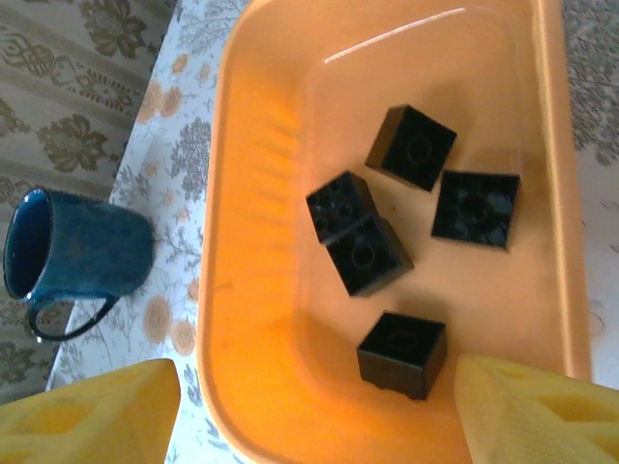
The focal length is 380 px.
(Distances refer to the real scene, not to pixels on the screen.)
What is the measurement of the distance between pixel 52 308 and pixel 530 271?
515 mm

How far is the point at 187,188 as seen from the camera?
325 millimetres

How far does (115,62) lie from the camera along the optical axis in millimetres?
434

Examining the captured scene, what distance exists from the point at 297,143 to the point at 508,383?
0.668ft

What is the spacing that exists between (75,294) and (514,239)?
0.311 meters

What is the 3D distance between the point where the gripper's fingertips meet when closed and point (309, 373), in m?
0.136

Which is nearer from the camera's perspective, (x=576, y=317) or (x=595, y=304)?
(x=576, y=317)

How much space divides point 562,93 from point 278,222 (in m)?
0.159

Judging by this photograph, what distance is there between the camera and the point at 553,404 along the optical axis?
0.230 feet

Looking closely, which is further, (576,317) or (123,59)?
(123,59)

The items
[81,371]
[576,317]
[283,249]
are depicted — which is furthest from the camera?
[81,371]

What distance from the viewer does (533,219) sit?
16.6 cm

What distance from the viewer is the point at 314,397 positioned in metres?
0.210

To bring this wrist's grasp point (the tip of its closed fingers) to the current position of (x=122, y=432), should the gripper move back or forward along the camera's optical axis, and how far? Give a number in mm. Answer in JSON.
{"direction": "back", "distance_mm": 25}

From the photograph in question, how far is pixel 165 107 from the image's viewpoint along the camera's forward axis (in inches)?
14.34

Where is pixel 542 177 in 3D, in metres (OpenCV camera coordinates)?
(0.101, -0.024, 0.165)

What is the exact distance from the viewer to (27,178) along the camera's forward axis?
0.403 meters

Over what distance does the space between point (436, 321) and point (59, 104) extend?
1.445 feet

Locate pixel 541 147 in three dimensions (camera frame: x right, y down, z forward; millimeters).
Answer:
(102, -38, 167)

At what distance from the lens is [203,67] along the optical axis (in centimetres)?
34.0

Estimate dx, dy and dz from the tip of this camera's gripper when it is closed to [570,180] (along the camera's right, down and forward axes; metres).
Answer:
(0.077, -0.051, 0.020)

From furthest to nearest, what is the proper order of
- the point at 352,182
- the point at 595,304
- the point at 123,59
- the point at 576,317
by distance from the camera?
the point at 123,59 → the point at 352,182 → the point at 595,304 → the point at 576,317

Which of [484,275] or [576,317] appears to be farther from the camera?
[484,275]

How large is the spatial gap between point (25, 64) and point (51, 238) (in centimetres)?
22.6

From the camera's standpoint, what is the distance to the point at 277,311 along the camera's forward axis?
227 millimetres

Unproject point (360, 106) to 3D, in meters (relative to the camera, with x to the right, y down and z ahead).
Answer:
(0.029, -0.077, 0.232)

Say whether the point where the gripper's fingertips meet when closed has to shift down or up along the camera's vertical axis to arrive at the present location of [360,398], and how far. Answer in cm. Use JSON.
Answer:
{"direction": "down", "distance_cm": 5.4}
